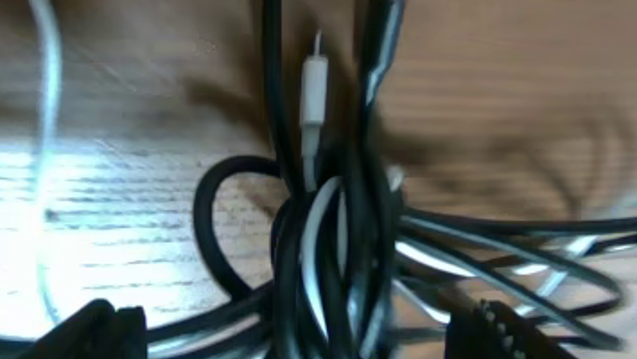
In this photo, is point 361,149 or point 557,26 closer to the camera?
point 361,149

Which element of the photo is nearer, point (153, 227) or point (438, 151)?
point (153, 227)

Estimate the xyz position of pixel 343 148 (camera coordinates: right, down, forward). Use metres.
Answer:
(0.006, -0.009, 0.155)

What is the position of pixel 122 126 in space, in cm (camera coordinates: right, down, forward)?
(-4.8, -1.3, 14.1)

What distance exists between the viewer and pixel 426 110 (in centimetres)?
17.7

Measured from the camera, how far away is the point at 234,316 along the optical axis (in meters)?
0.163

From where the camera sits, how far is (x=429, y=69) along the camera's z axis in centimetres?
17.1

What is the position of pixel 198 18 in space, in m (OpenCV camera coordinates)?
(-0.029, -0.039, 0.138)

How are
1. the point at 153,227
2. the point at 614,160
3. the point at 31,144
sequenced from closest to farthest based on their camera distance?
1. the point at 31,144
2. the point at 153,227
3. the point at 614,160

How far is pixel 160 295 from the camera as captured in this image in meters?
0.166

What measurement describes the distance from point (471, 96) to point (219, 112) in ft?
0.263

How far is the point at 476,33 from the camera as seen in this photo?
0.173 meters

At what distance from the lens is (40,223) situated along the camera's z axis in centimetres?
14.3

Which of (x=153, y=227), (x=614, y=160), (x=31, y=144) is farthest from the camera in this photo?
(x=614, y=160)

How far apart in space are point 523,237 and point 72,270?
15.0cm

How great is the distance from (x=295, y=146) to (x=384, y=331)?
0.053m

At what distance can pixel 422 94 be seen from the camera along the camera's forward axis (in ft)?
0.571

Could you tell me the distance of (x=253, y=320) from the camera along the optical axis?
6.99 inches

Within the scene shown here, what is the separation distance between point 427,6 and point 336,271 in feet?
0.256

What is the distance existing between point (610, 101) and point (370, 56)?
0.103 m

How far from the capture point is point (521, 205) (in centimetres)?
21.1

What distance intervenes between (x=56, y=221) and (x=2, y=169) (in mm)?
19

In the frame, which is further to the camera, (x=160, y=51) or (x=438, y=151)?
(x=438, y=151)
